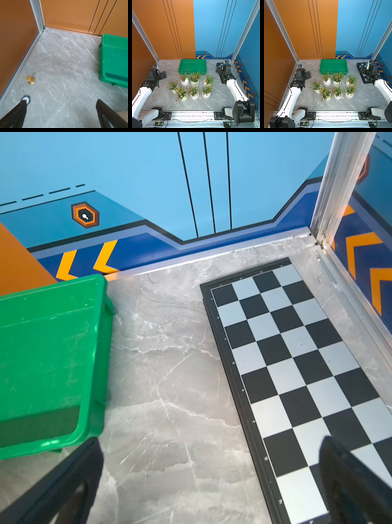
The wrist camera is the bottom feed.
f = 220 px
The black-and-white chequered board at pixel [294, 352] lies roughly 223 millimetres from the fingertips.
